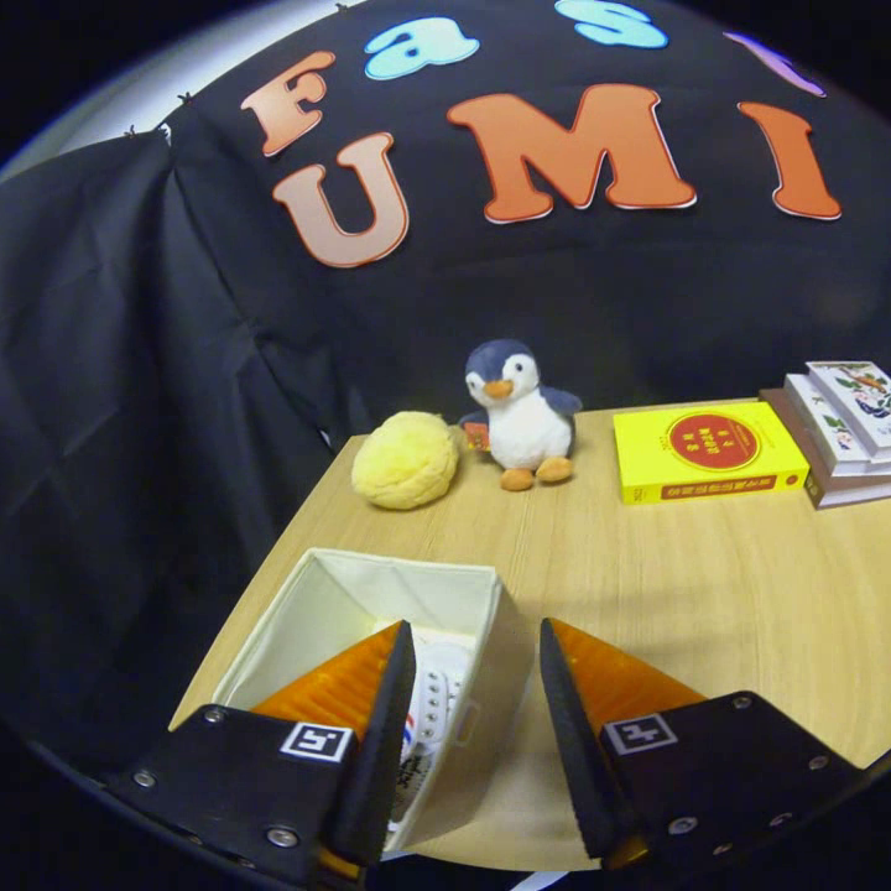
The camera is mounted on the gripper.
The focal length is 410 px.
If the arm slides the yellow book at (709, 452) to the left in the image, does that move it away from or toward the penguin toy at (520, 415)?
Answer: Toward
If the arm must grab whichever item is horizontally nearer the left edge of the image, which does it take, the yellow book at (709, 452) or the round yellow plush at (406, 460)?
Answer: The round yellow plush
